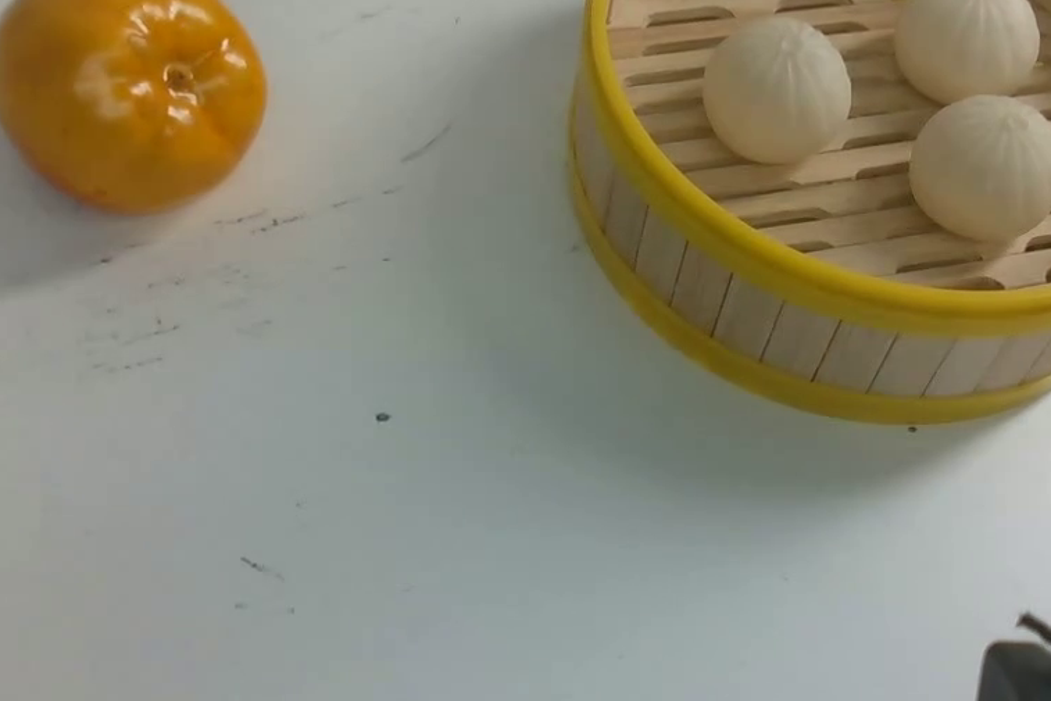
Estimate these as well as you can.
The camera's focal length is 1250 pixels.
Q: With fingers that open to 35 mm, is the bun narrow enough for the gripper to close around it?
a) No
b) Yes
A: a
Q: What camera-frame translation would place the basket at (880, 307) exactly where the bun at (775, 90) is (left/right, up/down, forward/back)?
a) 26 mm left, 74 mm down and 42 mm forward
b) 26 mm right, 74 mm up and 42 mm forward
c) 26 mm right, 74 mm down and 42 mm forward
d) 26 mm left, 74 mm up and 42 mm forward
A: d
